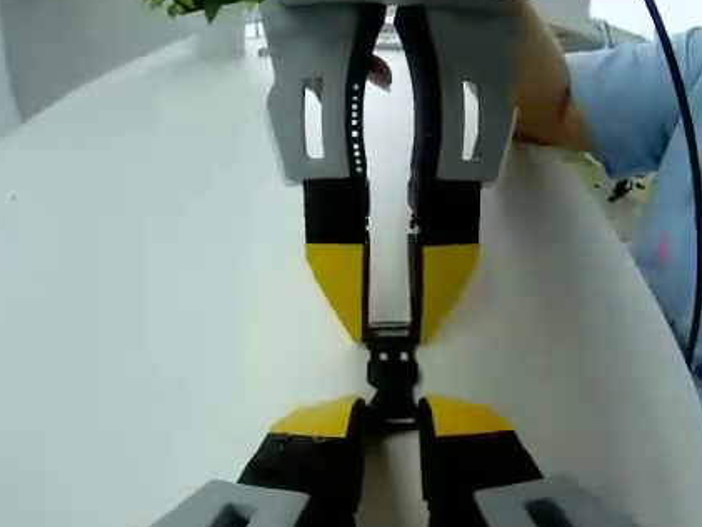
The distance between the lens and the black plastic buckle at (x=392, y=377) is 0.129 metres.
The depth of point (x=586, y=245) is 0.190 metres.
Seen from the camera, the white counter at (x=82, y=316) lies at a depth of 0.163 metres.
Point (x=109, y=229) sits 0.221 metres from the camera.
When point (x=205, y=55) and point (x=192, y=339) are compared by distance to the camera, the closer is point (x=192, y=339).
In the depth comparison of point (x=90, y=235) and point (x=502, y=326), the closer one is point (x=502, y=326).
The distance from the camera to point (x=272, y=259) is 0.193 metres.
